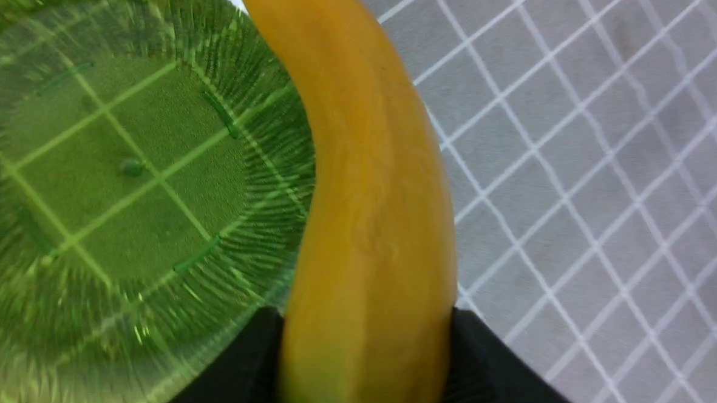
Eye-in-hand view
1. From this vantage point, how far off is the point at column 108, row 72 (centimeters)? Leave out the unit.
25.1
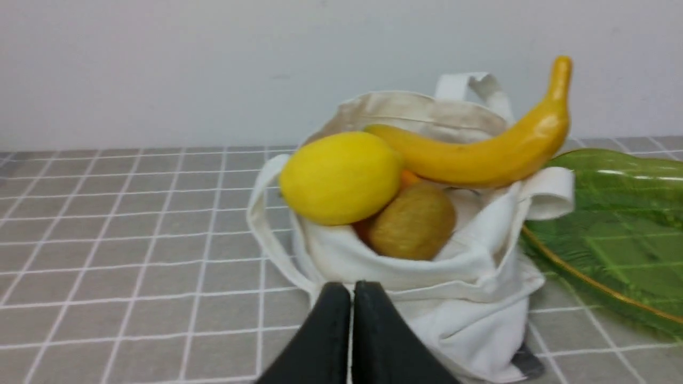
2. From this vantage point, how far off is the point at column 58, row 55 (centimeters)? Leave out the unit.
48.8
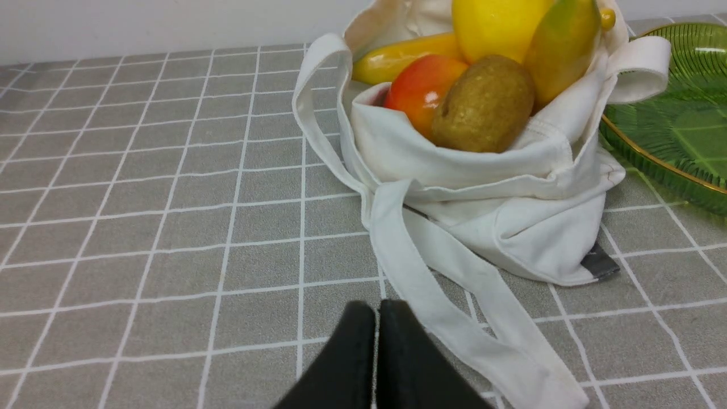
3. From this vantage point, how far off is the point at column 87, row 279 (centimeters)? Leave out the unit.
29.9
